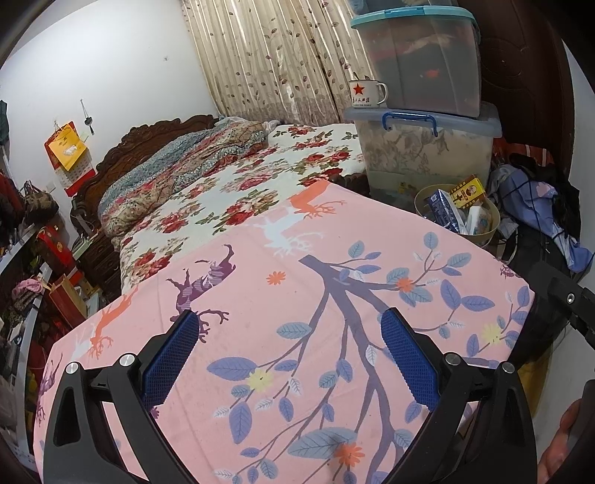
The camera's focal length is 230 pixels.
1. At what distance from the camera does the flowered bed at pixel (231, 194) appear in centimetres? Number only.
97.7
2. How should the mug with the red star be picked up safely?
It should be grasped gently by its handle or sides and kept upright in case it contains anything.
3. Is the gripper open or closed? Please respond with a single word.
Open
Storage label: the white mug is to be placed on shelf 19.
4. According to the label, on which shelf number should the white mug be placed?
The white mug should be placed on shelf 19.
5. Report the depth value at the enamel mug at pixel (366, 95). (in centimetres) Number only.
51.1
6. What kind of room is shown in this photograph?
The photograph shows a bedroom.
